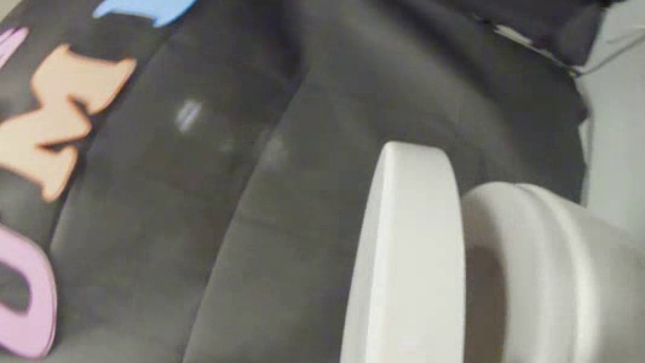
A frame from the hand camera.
(1) does the camera sit more than 100 cm from the point at (217, 213)
(Y/N)
Solution: N
(2) How far away from the viewer does the point at (184, 171) sit? Round it.
Solution: Around 76 cm.
(3) Which is further into the scene, the point at (504, 50) or the point at (163, 96)?
Solution: The point at (504, 50) is further.
(4) From where this photo was taken, how far away is the point at (346, 57)? Round it.
Solution: Its depth is about 88 cm.
